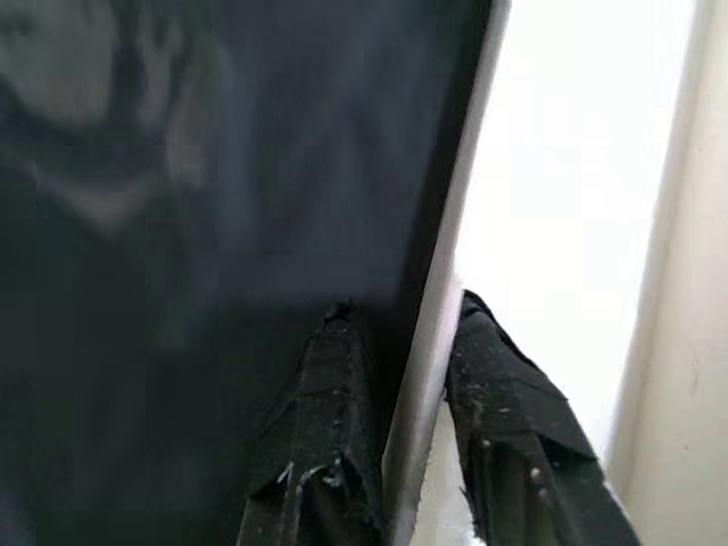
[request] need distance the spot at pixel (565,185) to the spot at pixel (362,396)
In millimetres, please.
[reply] 98 millimetres
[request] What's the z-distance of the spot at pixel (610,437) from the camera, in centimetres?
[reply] 12.6 centimetres
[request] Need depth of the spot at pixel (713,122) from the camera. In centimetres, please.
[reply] 14.2 centimetres
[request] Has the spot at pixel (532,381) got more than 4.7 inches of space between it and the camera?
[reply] no
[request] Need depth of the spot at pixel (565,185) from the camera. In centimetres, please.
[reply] 13.4 centimetres
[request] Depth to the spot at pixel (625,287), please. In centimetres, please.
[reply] 13.4 centimetres
